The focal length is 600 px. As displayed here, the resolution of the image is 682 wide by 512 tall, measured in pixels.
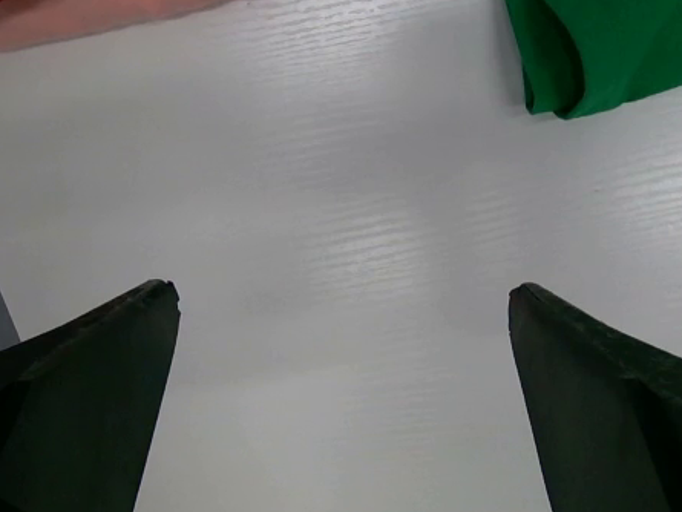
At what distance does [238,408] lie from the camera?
12.06 inches

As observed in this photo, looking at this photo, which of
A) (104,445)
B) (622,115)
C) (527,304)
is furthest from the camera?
(622,115)

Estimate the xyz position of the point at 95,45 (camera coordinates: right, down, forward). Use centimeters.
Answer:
(-10.3, -8.9, 25.1)

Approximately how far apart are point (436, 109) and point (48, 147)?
172 millimetres

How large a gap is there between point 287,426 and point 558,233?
6.38 inches

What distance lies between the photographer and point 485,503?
0.308 m

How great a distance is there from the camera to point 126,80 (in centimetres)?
25.5

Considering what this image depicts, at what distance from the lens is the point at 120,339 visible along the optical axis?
0.118 metres

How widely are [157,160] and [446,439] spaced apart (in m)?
0.190

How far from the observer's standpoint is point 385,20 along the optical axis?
23.3cm

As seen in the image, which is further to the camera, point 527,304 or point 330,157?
point 330,157

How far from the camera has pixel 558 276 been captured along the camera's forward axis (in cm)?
26.1

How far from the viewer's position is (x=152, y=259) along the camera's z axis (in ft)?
0.928

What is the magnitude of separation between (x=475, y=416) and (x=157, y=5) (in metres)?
0.228

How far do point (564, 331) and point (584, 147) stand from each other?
157 mm

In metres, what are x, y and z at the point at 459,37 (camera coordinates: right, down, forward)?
(0.047, -0.087, 0.232)

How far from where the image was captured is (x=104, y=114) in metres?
0.261

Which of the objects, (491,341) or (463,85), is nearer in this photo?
(463,85)

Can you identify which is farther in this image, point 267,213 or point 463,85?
point 267,213

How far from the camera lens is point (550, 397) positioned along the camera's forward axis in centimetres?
11.6

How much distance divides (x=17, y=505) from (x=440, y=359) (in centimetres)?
21.8

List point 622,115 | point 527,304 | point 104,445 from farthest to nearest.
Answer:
point 622,115
point 527,304
point 104,445

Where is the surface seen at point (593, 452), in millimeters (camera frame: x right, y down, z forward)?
(40, 31, 95)
